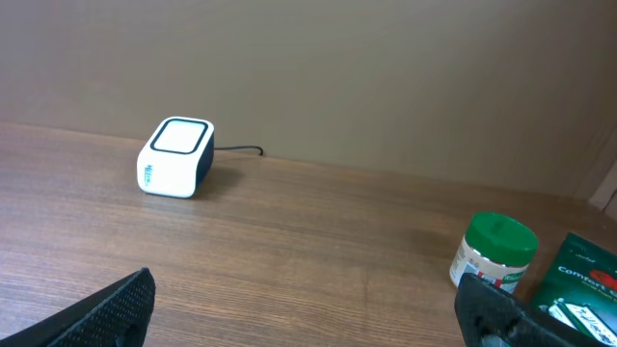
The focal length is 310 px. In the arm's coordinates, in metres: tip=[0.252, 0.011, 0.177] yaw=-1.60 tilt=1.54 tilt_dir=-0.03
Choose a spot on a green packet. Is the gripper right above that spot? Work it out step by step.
Green packet: at (575, 297)
Going straight down, the gripper lands: below the picture
Gap right in the picture ≈ 0.305 m
Gap up in the picture ≈ 0.170 m
Picture right, in the arm's axes = (cos(yaw), sin(yaw)) = (cos(-1.60), sin(-1.60)) = (-0.029, -1.000)
Picture up, in the arm's axes = (-sin(yaw), cos(yaw)) = (1.000, -0.029)
Move = gap right * picture right + gap up * picture up = 0.305 * (-0.029, -1.000) + 0.170 * (1.000, -0.029) = (0.161, -0.310) m
Goal = tip + move = (0.252, 0.011) + (0.161, -0.310) = (0.413, -0.299) m
Distance to move = sqrt(0.161^2 + (-0.310)^2) = 0.349 m
Lined up (within 0.02 m)? 0.349 >= 0.02, so no
